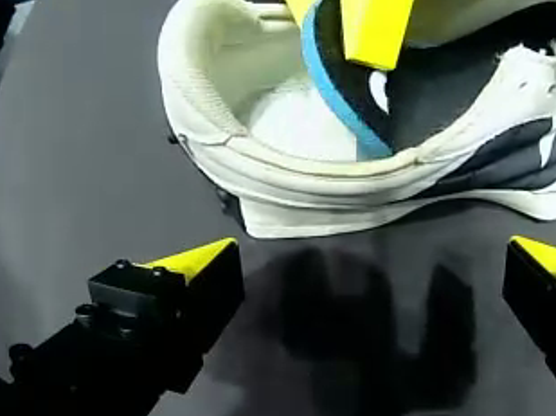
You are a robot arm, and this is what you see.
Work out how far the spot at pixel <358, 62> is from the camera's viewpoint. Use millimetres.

Maybe 98 millimetres.

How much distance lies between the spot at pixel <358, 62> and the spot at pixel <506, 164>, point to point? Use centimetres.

Roughly 6.8 centimetres in a straight line.

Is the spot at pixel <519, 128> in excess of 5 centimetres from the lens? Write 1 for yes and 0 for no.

1

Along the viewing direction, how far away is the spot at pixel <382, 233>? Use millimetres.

Close to 188 millimetres.

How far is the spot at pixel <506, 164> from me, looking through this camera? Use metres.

Depth: 0.118 metres.

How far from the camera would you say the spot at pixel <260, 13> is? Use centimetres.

It's roughly 12.4 centimetres from the lens.

